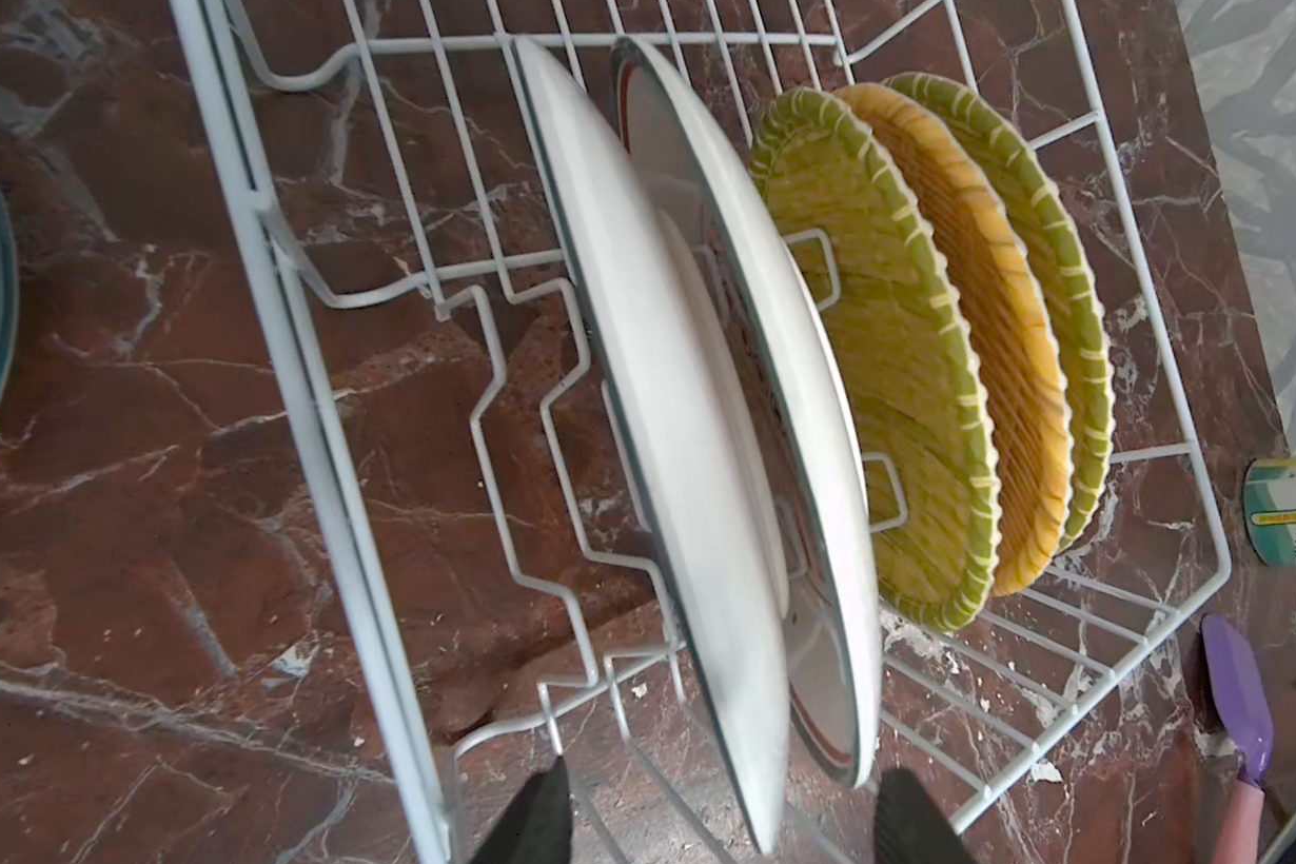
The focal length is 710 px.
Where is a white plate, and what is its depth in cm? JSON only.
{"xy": [793, 435], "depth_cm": 11.9}
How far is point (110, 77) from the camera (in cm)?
22.7
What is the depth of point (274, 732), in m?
0.225
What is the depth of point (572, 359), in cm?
29.3
